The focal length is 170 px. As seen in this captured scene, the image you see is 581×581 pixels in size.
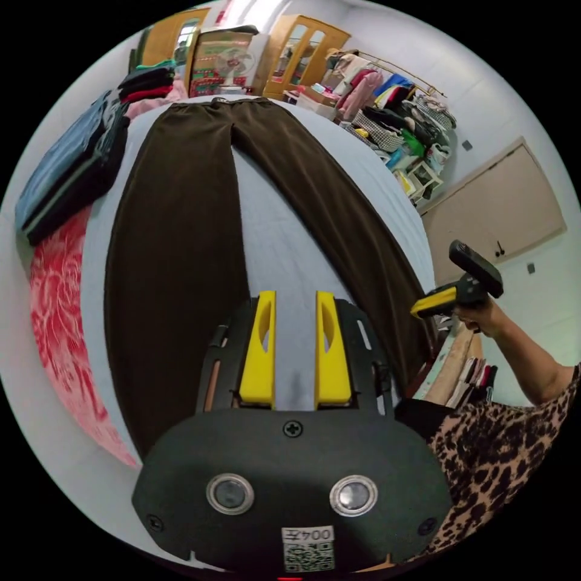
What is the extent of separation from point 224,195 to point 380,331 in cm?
40.3

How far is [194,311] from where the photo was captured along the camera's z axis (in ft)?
0.724

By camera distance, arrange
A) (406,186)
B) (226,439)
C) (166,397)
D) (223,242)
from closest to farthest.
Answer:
(226,439)
(166,397)
(223,242)
(406,186)

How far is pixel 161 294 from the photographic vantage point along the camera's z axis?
209 millimetres

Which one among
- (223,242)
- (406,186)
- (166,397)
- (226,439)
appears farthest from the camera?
(406,186)

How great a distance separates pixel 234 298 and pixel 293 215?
0.203 metres

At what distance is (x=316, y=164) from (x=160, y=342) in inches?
20.83

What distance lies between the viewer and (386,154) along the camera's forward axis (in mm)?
1106

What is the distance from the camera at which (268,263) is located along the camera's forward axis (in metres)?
0.278

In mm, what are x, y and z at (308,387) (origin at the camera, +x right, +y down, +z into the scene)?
(25, 147, 250)

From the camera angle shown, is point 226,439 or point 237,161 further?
point 237,161

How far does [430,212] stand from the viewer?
156.3 centimetres

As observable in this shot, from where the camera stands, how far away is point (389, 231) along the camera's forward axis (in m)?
0.400

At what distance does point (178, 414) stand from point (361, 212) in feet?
1.820

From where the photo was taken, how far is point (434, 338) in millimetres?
369

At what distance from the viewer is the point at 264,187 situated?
31.4cm

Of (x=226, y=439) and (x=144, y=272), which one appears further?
(x=144, y=272)

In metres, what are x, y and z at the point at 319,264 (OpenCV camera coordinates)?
(0.051, -0.058, 0.312)

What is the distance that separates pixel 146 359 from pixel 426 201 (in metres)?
2.568

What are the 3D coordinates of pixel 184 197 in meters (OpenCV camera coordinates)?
(-0.204, -0.184, 0.250)

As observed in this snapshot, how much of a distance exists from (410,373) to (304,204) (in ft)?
1.462

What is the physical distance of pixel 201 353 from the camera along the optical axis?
0.687ft

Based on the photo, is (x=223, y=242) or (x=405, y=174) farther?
(x=405, y=174)
